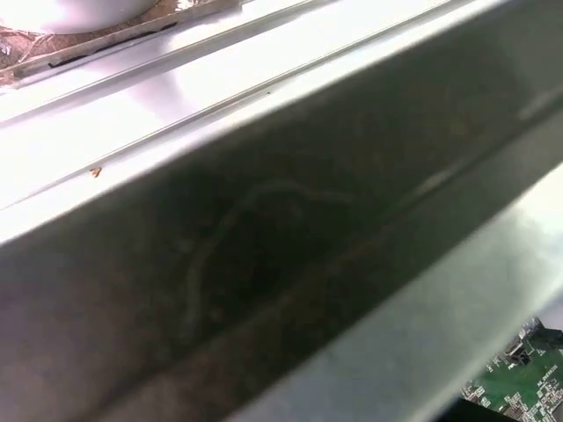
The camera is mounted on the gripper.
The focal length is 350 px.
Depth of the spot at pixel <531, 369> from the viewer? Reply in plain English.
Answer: In this image, the depth of the spot at pixel <531, 369> is roughly 194 millimetres.
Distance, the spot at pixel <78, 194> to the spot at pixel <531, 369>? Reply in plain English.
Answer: The distance separating the spot at pixel <78, 194> and the spot at pixel <531, 369> is roughly 264 millimetres.
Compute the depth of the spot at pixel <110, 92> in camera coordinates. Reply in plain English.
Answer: The estimated depth of the spot at pixel <110, 92> from the camera is 191 millimetres.
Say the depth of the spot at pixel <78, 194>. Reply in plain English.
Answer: From where the picture was taken, the spot at pixel <78, 194> is about 177 millimetres away.
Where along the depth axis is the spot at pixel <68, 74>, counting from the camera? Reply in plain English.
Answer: The spot at pixel <68, 74> has a depth from the camera of 187 millimetres.
